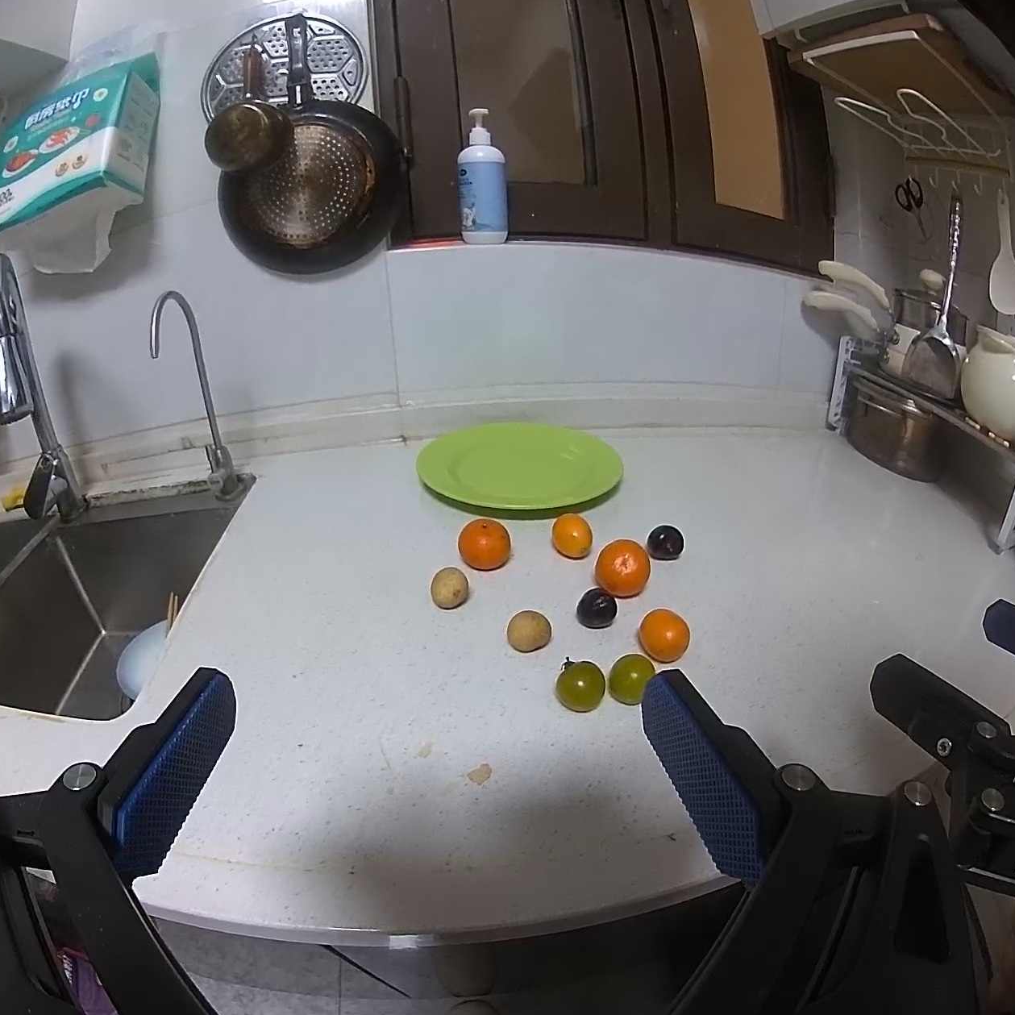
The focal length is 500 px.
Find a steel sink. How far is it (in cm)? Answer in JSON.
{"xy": [18, 598], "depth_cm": 46.3}
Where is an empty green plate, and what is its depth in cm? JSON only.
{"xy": [519, 467], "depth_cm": 53.1}
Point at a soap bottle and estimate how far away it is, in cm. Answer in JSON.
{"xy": [483, 183], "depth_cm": 48.5}
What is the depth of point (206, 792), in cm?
22.0
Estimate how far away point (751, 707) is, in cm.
24.1
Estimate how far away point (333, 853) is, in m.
0.19
